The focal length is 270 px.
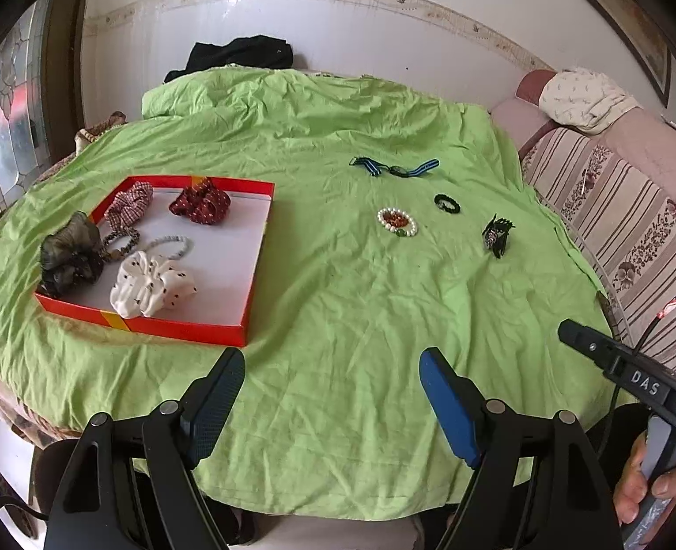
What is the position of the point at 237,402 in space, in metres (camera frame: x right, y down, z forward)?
(-0.077, 0.099, 0.184)

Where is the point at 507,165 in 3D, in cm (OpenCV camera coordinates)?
(50.3, -32.3, 64.1)

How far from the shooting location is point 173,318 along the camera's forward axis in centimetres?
21.6

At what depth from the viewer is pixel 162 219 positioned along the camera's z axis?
0.309m

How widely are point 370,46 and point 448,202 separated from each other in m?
0.679

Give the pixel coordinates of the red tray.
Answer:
[256,257]

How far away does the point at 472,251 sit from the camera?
40.7 centimetres

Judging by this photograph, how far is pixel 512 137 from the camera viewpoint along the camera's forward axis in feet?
2.304

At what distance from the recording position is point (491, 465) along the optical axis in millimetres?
47

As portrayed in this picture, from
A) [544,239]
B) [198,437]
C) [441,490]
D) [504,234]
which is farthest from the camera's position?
[544,239]

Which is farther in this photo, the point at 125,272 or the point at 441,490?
the point at 125,272

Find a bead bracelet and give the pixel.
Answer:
[170, 244]

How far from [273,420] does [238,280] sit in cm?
14.5

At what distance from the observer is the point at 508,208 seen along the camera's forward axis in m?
0.541

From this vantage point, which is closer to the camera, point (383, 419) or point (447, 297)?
point (383, 419)

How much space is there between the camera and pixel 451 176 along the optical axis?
1.960ft

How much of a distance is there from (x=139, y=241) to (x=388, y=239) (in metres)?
0.339

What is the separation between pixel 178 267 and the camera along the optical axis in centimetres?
23.5

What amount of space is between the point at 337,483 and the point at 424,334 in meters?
0.169
